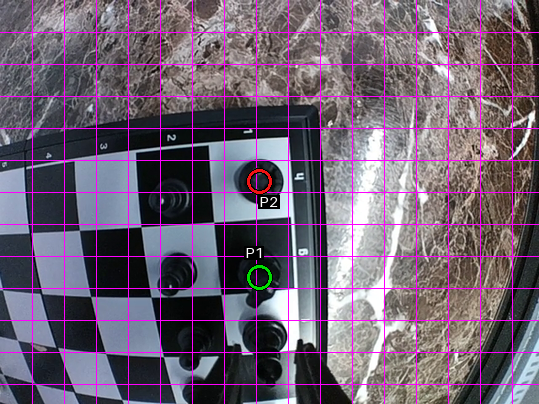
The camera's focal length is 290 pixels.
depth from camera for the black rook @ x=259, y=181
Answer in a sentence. The black rook @ x=259, y=181 has a depth from the camera of 4.3 inches.
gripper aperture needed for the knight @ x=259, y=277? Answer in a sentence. From the image, the width of the knight @ x=259, y=277 is estimated at 0.6 inches.
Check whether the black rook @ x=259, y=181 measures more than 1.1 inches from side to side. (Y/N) N.
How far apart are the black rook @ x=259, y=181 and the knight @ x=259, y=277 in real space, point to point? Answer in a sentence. The Euclidean distance from the black rook @ x=259, y=181 to the knight @ x=259, y=277 measures 1.4 inches.
